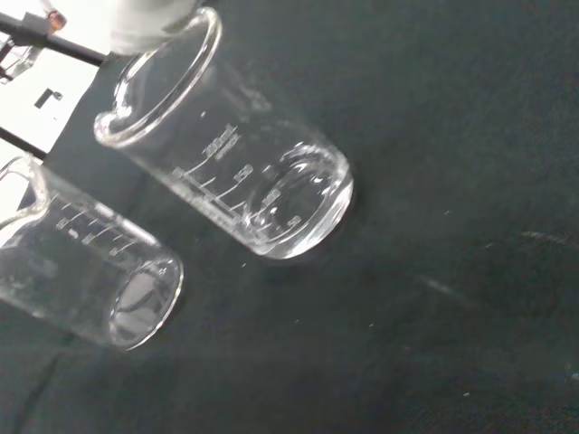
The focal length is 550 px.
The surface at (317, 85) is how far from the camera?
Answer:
From the look of it, the surface at (317, 85) is 32.9 cm from the camera.
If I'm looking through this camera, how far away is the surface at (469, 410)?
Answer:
In this image, the depth of the surface at (469, 410) is roughly 16.9 cm.
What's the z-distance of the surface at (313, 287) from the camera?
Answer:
The camera is separated from the surface at (313, 287) by 23.9 cm.
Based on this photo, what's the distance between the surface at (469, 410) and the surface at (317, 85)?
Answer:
The direct distance between the surface at (469, 410) and the surface at (317, 85) works out to 21.4 cm.
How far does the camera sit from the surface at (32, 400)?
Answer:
Looking through the camera, the surface at (32, 400) is about 33.3 cm away.
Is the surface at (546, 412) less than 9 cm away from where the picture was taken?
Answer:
no
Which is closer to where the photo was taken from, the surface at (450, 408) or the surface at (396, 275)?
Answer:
Between the surface at (450, 408) and the surface at (396, 275), the one that comes first in depth is the surface at (450, 408).
